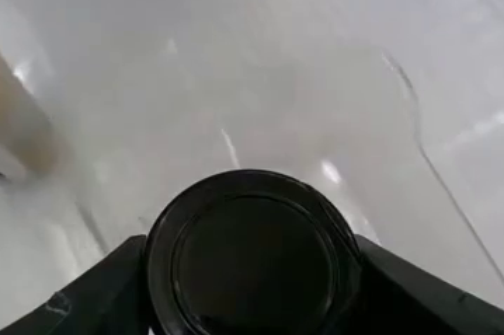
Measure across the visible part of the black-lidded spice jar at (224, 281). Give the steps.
Real span ≈ 4.2 cm
Endpoints: (146, 281), (360, 281)
Apparent span = 360 - 146 = 214 px
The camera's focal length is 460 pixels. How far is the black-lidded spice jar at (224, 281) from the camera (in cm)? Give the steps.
Depth = focal length × real span / apparent span = 460 × 4.2 / 214 = 9.0 cm
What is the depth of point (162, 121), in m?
0.342
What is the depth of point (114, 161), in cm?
33.2
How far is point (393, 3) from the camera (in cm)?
37.3
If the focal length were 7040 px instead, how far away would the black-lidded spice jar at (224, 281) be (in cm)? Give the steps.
Depth = focal length × real span / apparent span = 7040 × 4.2 / 214 = 138.2 cm
